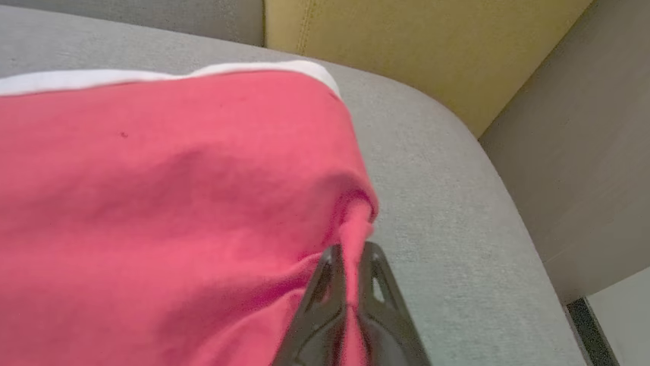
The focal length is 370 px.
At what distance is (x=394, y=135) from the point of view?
0.28m

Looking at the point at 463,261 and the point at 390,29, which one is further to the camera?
the point at 390,29

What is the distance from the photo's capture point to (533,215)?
0.46 m

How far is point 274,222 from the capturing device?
151 millimetres

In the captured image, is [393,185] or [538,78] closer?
[393,185]

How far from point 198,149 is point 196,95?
44 millimetres

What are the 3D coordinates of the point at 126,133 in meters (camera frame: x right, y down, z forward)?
(-0.091, -0.022, 0.180)

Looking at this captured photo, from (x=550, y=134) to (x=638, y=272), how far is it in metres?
0.31

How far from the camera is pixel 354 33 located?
1.199 feet

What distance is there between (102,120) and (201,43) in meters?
0.13

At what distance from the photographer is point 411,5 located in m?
0.34

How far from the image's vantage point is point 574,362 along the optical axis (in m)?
0.20

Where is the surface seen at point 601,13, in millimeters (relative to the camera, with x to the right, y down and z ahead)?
(292, -180, 392)

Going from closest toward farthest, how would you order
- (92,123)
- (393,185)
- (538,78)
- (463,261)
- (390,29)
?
(92,123) < (463,261) < (393,185) < (390,29) < (538,78)

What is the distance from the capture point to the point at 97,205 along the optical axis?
15.7cm

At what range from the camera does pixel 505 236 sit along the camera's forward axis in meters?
0.25

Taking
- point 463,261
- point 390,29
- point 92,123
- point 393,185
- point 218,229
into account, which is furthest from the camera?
point 390,29

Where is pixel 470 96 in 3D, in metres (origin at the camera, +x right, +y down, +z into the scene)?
(0.167, -0.099, 0.432)

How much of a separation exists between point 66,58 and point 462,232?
10.51 inches

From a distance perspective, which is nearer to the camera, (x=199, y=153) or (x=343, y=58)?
(x=199, y=153)

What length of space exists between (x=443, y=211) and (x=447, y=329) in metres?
0.08

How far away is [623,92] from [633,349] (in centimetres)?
44.4

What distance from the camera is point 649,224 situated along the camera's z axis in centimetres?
38.5
